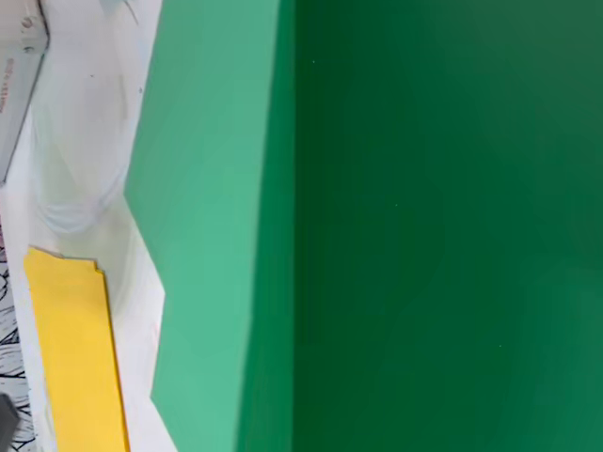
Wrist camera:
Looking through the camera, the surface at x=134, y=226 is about 34 cm away.
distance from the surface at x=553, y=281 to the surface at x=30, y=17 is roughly 37 cm
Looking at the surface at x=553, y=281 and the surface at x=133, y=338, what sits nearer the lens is the surface at x=553, y=281.
